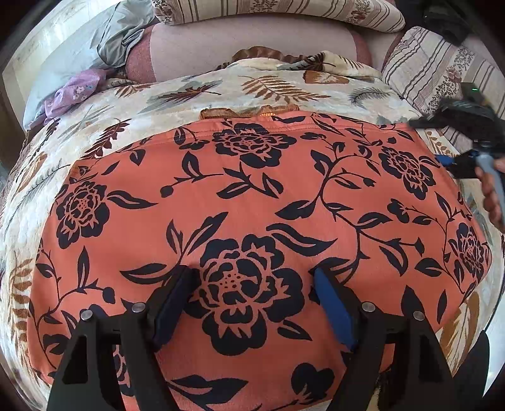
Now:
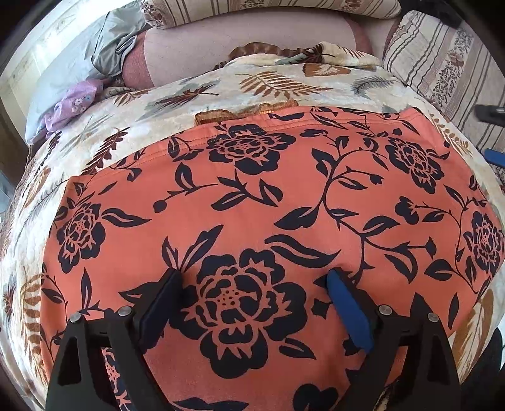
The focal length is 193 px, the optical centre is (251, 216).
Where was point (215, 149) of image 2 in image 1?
[221, 142]
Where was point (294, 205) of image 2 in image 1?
[293, 198]
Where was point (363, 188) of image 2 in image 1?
[357, 188]
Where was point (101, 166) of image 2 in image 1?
[100, 154]
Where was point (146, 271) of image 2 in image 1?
[150, 252]
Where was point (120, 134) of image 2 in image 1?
[121, 124]
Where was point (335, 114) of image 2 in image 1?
[334, 120]
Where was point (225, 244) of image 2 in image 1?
[229, 229]
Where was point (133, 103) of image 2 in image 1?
[135, 96]
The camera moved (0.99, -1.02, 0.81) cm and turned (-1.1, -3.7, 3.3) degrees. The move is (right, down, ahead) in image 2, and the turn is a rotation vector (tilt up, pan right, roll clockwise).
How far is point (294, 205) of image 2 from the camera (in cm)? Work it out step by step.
Match in image 1: (293, 198)
Lens distortion: small
Corrected for the turn = (293, 198) rotated by (1.1, 3.7, -3.3) degrees = (305, 191)
Disparity in y = 191 - 205 = -14 px
Pixels from centre = 191 - 216 = -25 px
Depth = (focal length × move down - pixels from centre × move ahead) / disparity = (193 × (-1.02) - (-25) × 0.81) / (-14) = (-196.86 - (-20.25)) / (-14) = -176.61 / (-14) = 12.6 cm
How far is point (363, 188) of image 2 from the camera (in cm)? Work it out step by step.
Match in image 1: (357, 188)
Lens distortion: too large to triangulate
Estimated depth ≈ 12.6 cm
